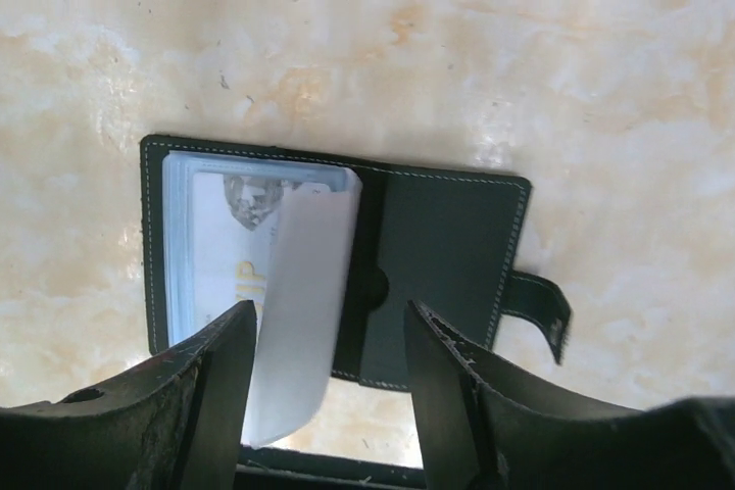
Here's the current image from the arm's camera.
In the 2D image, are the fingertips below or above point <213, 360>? Above.
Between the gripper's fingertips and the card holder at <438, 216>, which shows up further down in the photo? The gripper's fingertips.
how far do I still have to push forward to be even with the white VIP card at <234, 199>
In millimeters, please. 47 mm.
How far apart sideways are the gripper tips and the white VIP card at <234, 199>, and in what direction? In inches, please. Left 1.5 in.
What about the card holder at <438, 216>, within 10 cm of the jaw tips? Yes.
